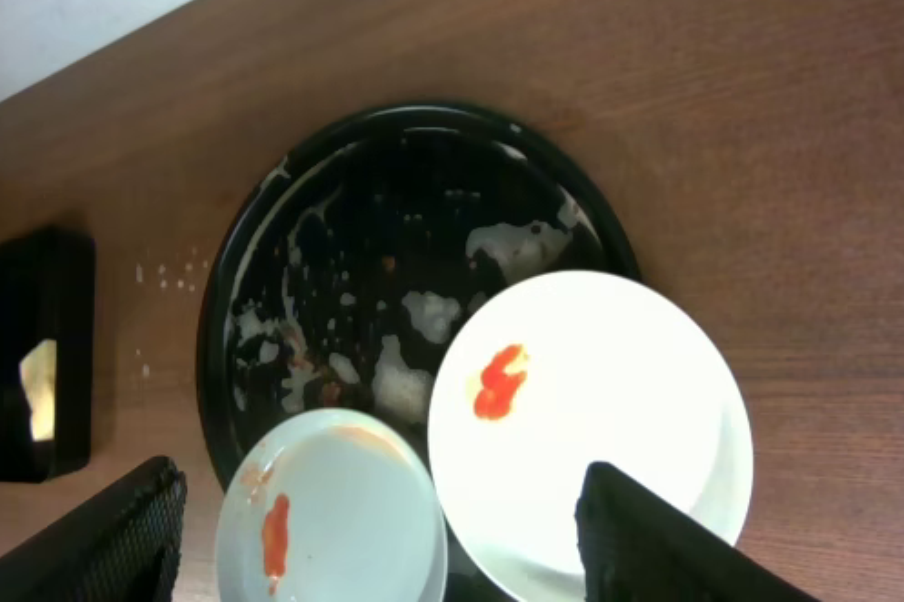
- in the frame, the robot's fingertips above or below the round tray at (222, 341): Below.
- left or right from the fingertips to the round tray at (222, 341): Left.
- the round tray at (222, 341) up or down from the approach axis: Down.
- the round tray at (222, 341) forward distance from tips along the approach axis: 14.8 in.
